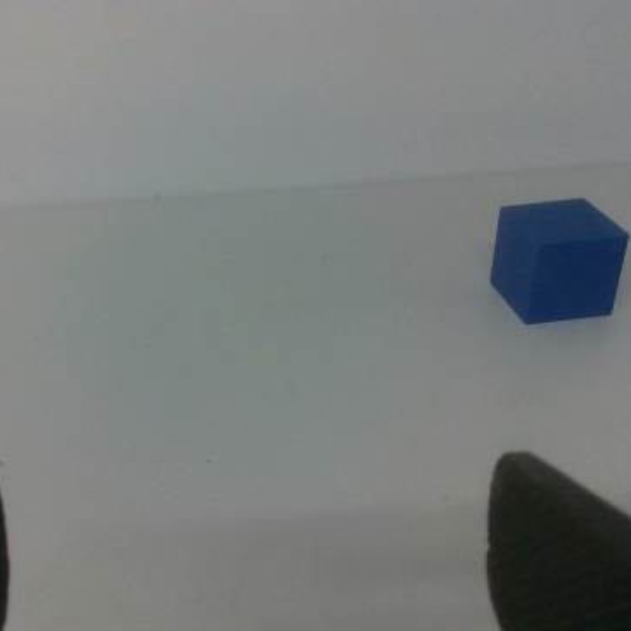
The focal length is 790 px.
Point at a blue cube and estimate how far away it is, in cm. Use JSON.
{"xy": [560, 260], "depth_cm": 41.6}
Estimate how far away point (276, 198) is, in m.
0.60
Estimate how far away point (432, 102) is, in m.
0.58
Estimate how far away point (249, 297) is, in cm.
48.0
